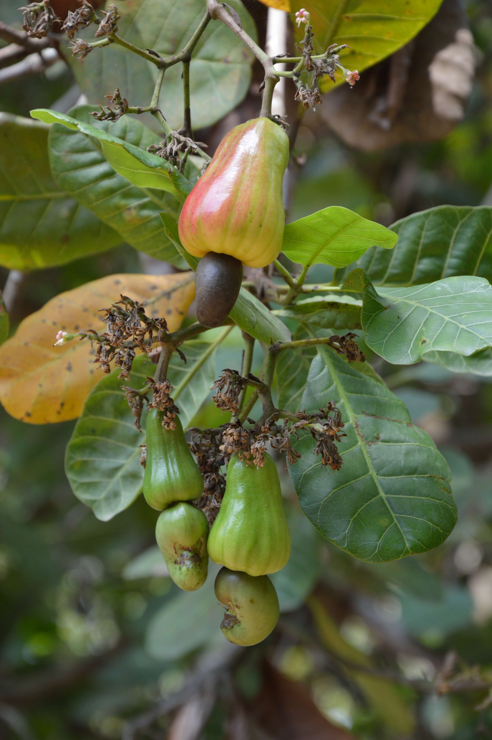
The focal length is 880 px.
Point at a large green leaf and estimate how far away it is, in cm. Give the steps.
Position in the image: (373, 471)
Edge pixels: (319, 346), (408, 553)
Size in pixels = √((408 - 319)² + (553 - 346)²) = 225 px
Actual size ≈ 10.8 cm
Depth = focal length × actual size / size in pixels = 880 × 10.8 / 225 = 42.2 cm
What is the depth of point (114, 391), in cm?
50.3
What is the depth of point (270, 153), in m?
0.367
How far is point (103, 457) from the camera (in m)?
0.502
